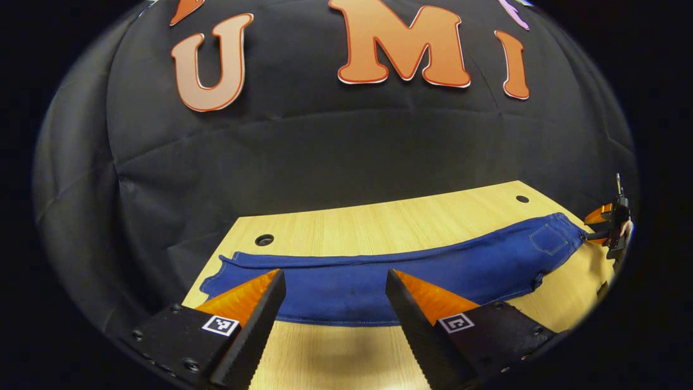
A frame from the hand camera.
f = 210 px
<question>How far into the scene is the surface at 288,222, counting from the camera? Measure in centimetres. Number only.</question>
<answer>58.1</answer>
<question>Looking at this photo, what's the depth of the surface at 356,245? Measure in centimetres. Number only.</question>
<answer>46.3</answer>
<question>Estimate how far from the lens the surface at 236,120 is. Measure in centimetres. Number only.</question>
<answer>44.3</answer>
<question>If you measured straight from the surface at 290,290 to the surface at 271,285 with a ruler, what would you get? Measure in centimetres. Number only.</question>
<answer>25.6</answer>
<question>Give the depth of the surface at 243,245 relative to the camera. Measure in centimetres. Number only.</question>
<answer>48.9</answer>
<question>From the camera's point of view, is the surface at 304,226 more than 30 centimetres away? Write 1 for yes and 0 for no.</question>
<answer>1</answer>
